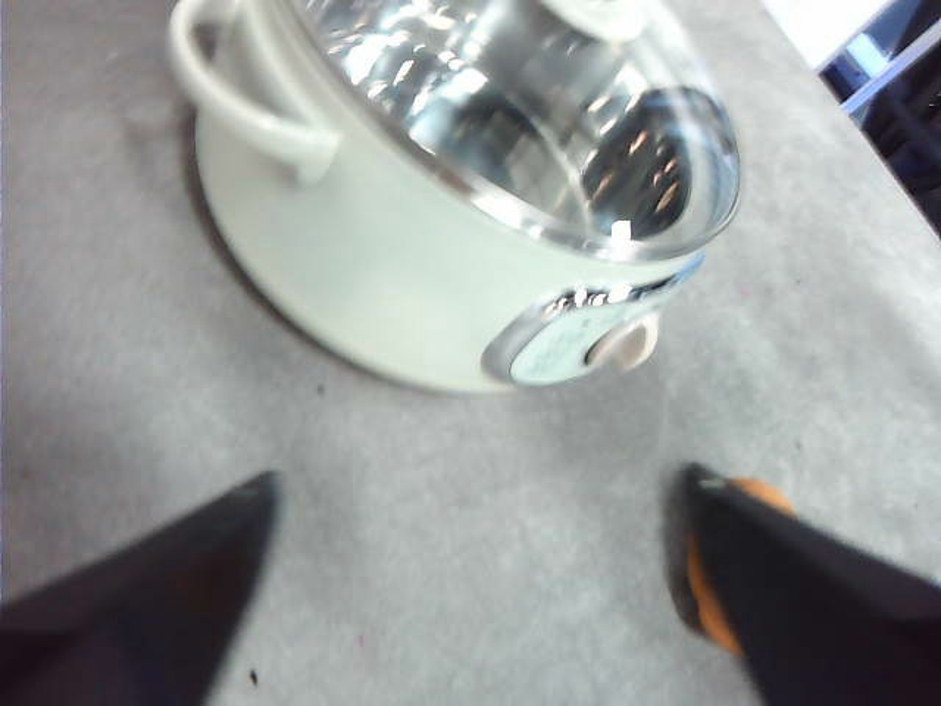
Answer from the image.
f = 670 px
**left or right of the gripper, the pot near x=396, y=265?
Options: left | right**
left

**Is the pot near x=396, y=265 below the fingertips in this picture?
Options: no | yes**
no

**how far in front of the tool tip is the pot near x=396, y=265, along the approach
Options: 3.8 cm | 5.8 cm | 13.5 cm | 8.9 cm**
13.5 cm

